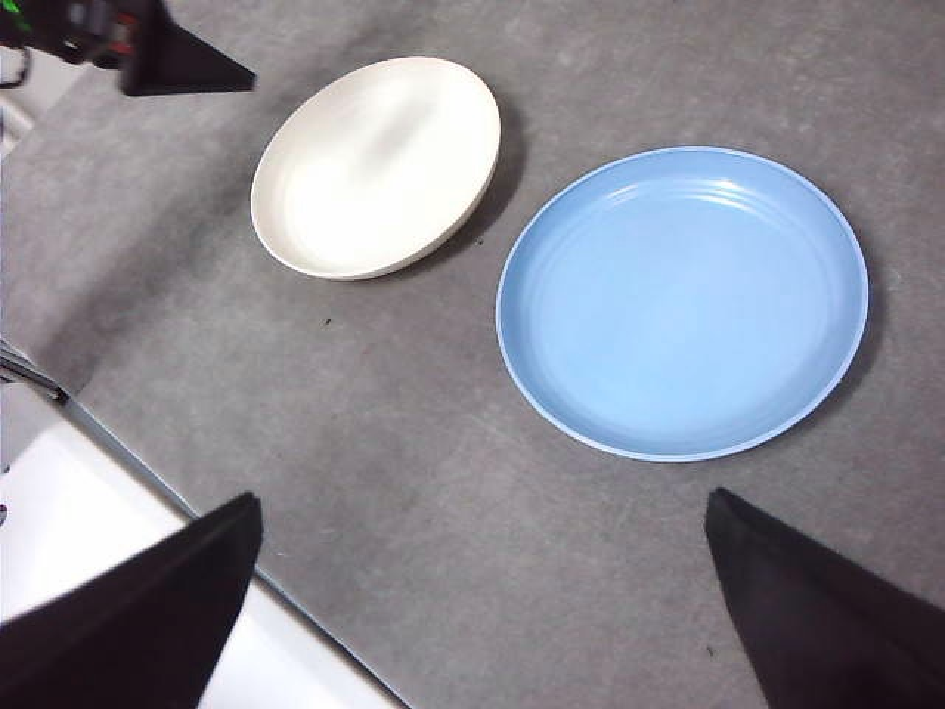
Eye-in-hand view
To fix the centring error on the blue plate @ [681, 309], should the camera be rotated left or right? -> right
Which way should a virtual pan shift the view, right or left, so that the blue plate @ [681, 309] drifts toward the centre? -> right
